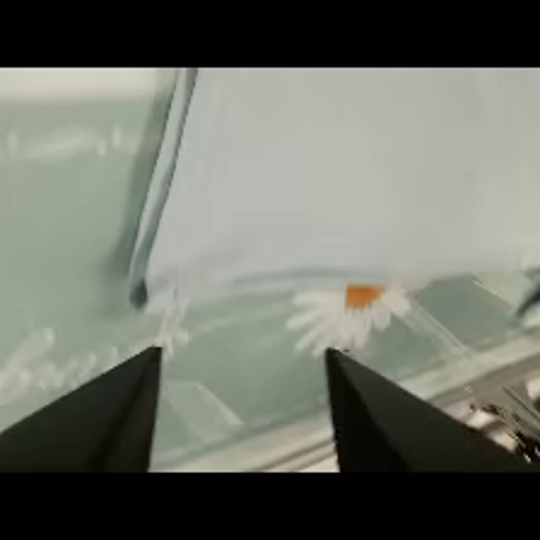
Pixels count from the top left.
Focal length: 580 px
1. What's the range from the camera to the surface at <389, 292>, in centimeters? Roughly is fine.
38 centimeters
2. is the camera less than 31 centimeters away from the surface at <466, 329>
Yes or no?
no
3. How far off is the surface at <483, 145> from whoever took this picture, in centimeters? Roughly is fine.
33 centimeters
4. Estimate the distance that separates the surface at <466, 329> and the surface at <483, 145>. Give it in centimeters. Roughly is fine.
19 centimeters
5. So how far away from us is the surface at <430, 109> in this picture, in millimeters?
294 millimeters
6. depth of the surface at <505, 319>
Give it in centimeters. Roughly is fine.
51 centimeters
